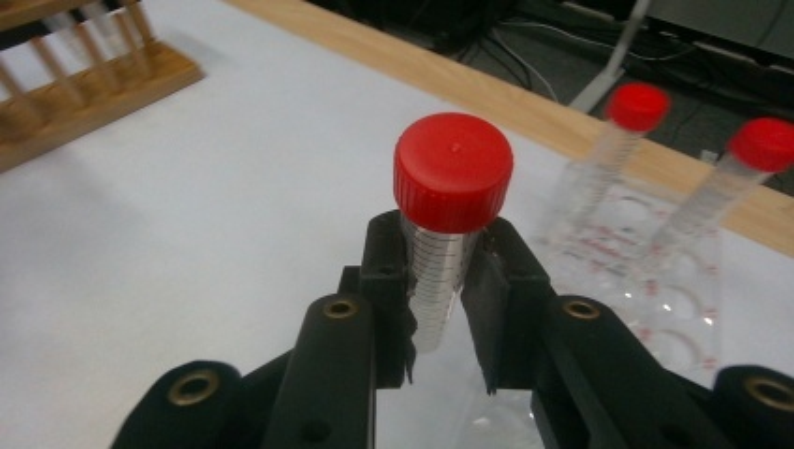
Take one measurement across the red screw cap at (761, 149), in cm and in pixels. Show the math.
Actual span ≈ 2.1 cm
Opposite edges: (761, 118), (761, 169)
Apparent span = 169 − 118 = 51 px
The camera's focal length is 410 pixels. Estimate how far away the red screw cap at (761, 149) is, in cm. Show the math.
Distance = focal length × actual span ÷ apparent span = 410 × 2.1 ÷ 51 = 16.9 cm
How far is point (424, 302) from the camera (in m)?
0.094
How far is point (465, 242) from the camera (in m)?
0.077
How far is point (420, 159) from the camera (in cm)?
6.2
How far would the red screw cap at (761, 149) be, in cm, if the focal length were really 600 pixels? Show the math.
Distance = focal length × actual span ÷ apparent span = 600 × 2.1 ÷ 51 = 24.7 cm
